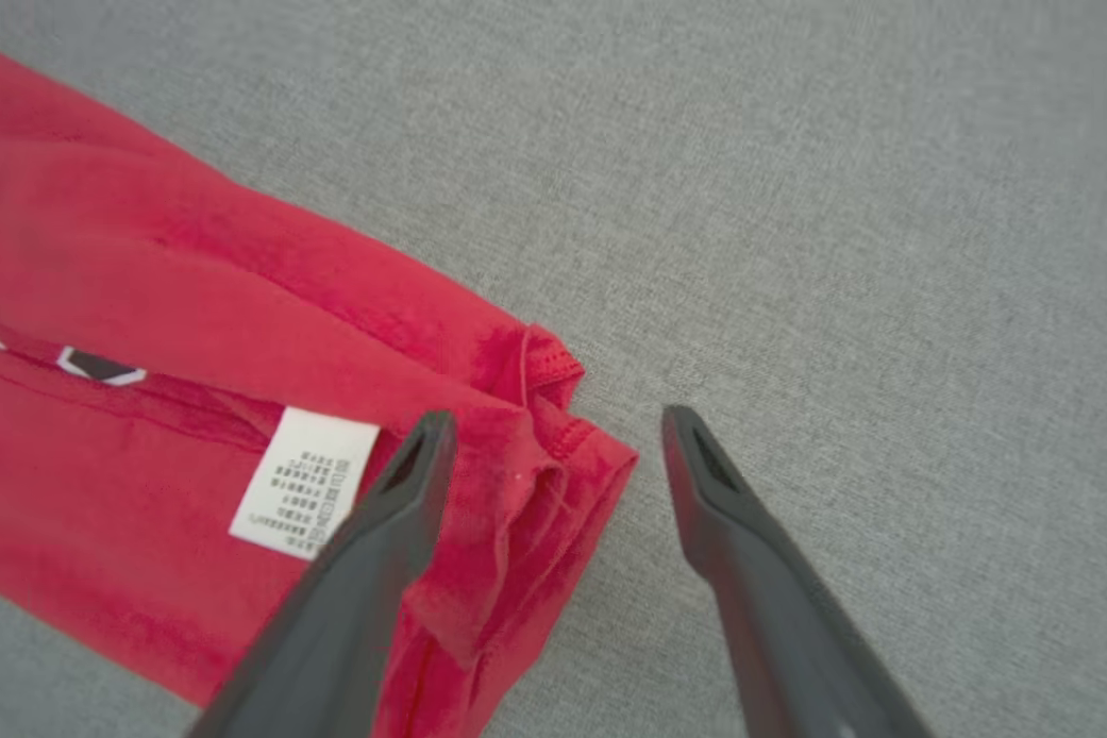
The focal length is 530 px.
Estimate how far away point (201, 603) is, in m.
0.14
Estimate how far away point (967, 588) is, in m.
0.15
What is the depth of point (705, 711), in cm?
14.4
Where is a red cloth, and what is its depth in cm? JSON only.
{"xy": [57, 227], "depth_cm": 14.6}
